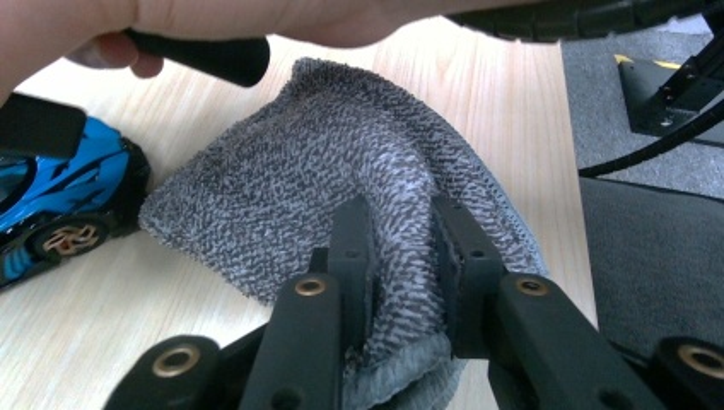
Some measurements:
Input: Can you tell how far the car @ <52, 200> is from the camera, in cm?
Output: 13.1cm.
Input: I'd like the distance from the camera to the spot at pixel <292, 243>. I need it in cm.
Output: 9.1cm.
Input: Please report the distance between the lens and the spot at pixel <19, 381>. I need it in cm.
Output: 12.5cm.
